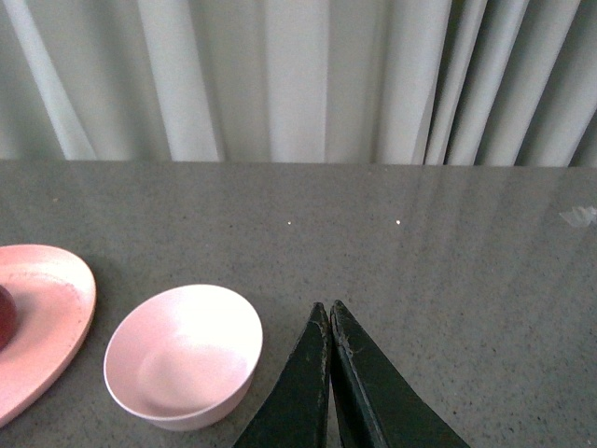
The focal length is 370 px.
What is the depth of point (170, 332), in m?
0.337
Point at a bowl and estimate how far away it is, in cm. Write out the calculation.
Pixel: (181, 359)
Endpoints: (151, 423), (216, 286)
Apparent size = √((216 - 151)² + (423 - 286)²) = 152 px
True size ≈ 12.2 cm
Depth = focal length · true size / apparent size = 370 · 12.2 / 152 = 29.7 cm
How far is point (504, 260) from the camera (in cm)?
43.4
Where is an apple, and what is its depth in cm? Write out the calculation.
Pixel: (6, 302)
Endpoints: (8, 291), (8, 343)
Apparent size = 343 - 291 = 52 px
True size ≈ 4.6 cm
Depth = focal length · true size / apparent size = 370 · 4.6 / 52 = 32.7 cm
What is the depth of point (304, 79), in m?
0.553
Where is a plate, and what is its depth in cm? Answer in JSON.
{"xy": [50, 284], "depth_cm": 39.4}
